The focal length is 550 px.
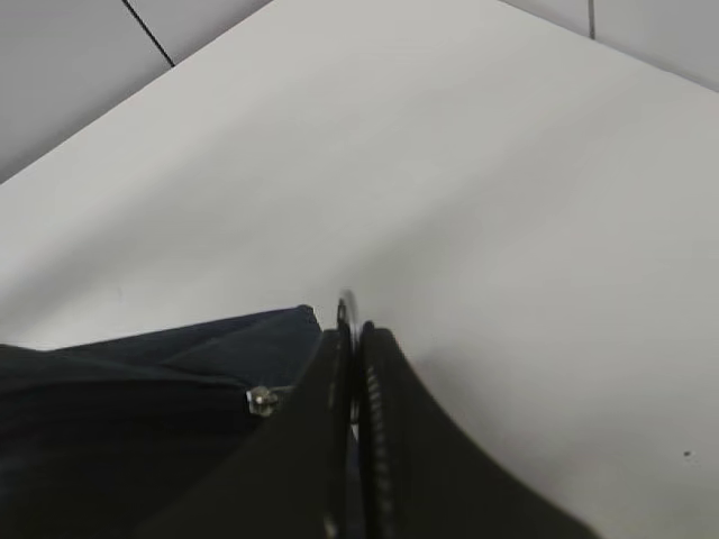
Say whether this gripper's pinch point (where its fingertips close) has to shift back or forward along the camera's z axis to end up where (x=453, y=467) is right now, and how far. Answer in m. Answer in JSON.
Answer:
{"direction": "back", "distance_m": 0.051}

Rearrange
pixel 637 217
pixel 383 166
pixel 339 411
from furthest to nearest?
pixel 383 166
pixel 637 217
pixel 339 411

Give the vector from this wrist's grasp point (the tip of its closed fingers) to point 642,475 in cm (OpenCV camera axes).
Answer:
(12.1, 7.1, 11.6)

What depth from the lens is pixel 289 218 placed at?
42.7 cm

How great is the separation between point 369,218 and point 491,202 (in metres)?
0.09

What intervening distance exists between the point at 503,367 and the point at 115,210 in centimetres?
40.5

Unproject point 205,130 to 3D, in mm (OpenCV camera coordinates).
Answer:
(-157, -119, 554)

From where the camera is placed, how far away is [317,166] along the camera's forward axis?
1.481 ft

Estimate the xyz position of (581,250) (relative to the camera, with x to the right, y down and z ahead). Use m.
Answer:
(0.124, 0.001, 0.313)

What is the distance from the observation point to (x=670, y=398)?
0.823 feet

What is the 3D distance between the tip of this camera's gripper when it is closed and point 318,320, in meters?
0.24

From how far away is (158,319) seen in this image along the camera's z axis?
0.41 m

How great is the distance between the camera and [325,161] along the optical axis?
1.481 ft

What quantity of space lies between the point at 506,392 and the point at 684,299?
3.90 inches

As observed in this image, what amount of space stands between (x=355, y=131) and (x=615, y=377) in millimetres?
282

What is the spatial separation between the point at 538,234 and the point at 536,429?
11.8cm

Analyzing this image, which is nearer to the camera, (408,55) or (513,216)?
(513,216)

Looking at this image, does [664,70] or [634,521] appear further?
[664,70]

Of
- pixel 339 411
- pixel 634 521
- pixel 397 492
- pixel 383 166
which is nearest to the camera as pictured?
pixel 397 492

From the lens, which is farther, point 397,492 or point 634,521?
point 634,521

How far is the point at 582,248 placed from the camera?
31.3 cm

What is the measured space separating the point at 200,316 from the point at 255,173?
5.60 inches

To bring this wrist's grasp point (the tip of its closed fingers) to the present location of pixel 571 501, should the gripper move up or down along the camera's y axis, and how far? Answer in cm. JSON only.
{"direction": "down", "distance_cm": 8.4}

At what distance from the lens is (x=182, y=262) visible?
44.5cm

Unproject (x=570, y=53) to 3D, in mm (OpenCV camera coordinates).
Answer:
(156, -147, 417)

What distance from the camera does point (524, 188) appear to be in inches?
13.99

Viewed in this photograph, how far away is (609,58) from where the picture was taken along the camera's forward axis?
1.309 ft
